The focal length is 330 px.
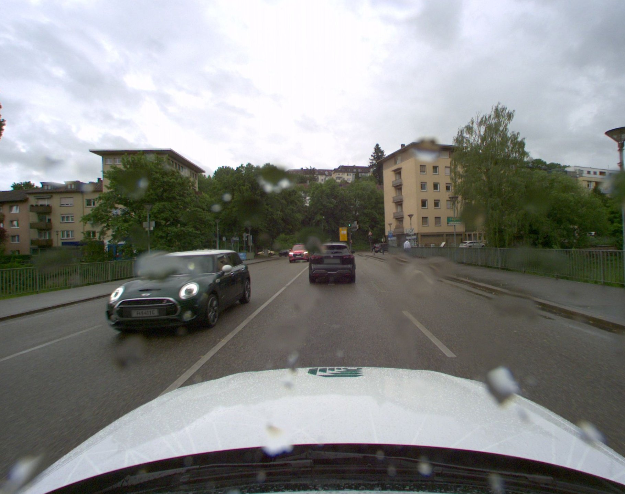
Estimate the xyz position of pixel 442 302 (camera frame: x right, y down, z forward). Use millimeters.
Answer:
(3215, 1352, 8100)

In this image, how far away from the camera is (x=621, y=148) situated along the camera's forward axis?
346 inches

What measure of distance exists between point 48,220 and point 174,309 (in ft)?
247

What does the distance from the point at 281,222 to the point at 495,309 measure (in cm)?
4961

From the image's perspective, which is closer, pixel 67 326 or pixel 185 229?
pixel 67 326

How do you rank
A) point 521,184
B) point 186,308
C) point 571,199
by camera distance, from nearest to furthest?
point 186,308
point 521,184
point 571,199

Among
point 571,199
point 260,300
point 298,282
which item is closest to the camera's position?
point 260,300

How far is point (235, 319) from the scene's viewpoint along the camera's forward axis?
6.88m

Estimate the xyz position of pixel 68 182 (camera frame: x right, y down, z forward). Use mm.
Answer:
(-42738, -11136, 60956)

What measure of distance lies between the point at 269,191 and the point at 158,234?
21.1m

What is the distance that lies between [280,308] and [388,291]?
384cm

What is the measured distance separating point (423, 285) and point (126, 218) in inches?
1556

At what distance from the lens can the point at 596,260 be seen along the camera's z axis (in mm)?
9531

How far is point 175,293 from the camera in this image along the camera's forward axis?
6328 mm

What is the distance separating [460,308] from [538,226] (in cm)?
4204

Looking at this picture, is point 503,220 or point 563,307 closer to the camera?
point 563,307

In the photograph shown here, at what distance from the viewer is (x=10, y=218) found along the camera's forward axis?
6160 centimetres

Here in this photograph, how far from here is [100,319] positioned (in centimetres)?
792

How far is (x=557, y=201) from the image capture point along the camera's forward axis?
43.8 meters

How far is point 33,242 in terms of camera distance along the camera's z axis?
2351 inches

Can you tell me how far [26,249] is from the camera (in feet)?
200

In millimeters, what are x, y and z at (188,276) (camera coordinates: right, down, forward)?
(-2359, 545, 6530)

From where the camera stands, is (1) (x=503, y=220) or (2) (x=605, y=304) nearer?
(2) (x=605, y=304)
